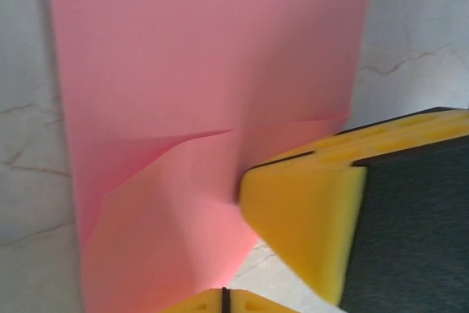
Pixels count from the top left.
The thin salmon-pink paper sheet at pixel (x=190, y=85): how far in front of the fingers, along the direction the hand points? Still 0.6 in.
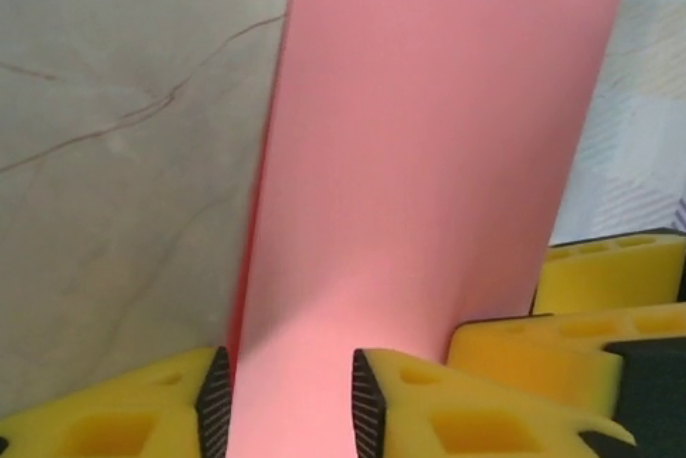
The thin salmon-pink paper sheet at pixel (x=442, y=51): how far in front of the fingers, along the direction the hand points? Still 1.6 in.
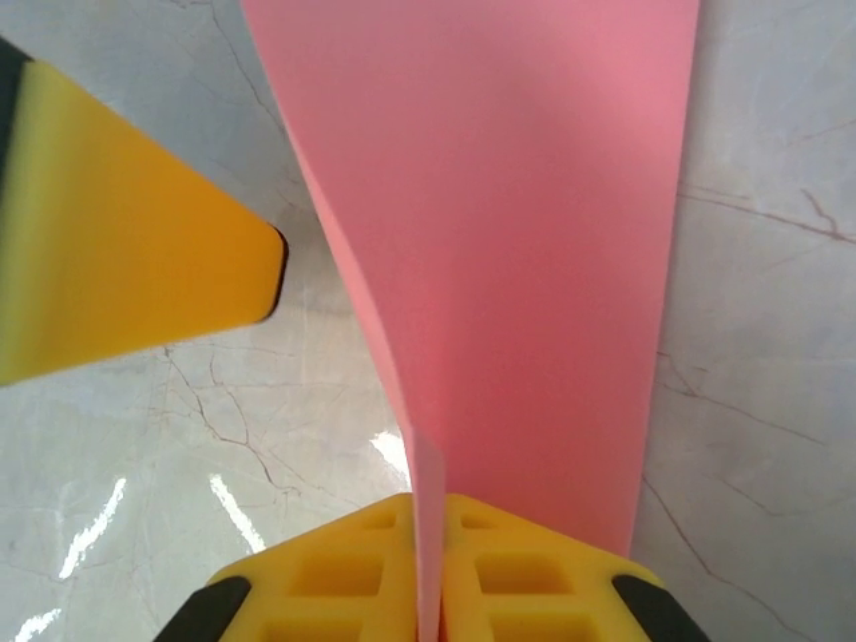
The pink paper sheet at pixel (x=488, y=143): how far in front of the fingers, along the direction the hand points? Still 1.4 in.
